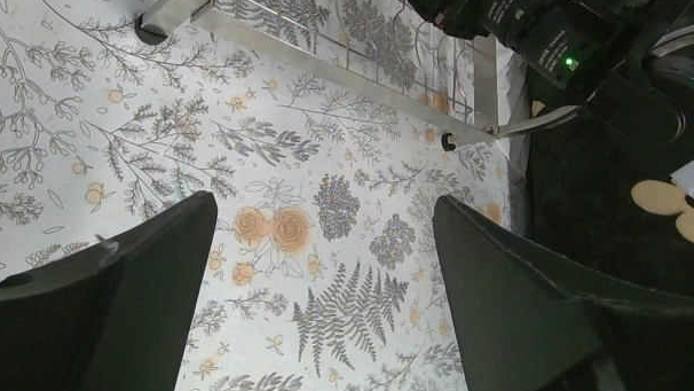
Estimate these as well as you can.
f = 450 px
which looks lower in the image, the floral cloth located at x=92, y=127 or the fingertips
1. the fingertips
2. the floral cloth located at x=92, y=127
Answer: 1
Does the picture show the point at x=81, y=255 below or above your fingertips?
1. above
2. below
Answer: 2
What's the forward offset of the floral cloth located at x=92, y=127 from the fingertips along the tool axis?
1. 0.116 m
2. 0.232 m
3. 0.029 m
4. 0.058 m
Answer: 1
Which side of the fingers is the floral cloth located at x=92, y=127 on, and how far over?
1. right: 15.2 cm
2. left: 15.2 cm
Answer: 2
